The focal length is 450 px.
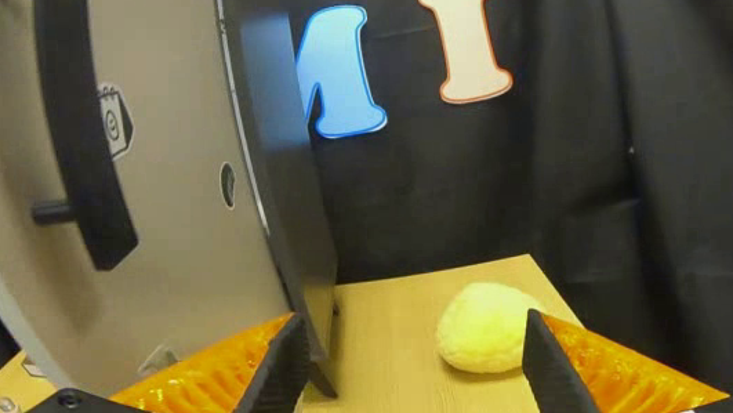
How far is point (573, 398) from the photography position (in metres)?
0.097

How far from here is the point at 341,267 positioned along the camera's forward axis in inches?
39.72

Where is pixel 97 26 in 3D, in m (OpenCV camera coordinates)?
(-0.143, -0.096, 0.179)

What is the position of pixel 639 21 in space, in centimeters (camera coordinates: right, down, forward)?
(50.7, -37.5, 63.4)

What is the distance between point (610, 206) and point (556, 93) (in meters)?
0.308

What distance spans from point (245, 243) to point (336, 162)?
0.525 m

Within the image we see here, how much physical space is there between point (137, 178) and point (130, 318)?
8.7 centimetres

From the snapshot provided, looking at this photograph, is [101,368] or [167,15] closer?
[101,368]

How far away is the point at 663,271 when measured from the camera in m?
0.777

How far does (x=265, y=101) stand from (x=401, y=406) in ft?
1.680

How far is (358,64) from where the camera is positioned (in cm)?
84.9

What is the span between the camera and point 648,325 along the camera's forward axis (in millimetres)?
866

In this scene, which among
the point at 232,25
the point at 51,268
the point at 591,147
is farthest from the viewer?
the point at 591,147

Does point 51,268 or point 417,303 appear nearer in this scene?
point 51,268

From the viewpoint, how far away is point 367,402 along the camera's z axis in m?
0.615

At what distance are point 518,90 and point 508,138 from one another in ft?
0.391

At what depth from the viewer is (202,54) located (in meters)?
0.342

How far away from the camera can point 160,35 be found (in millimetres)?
260

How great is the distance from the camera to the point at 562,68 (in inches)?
31.23

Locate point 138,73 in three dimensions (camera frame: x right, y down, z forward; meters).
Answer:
(-0.141, -0.084, 0.231)

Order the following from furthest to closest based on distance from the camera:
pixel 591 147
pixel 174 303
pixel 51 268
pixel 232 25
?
pixel 591 147 > pixel 232 25 > pixel 174 303 > pixel 51 268

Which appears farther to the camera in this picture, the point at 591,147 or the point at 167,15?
the point at 591,147
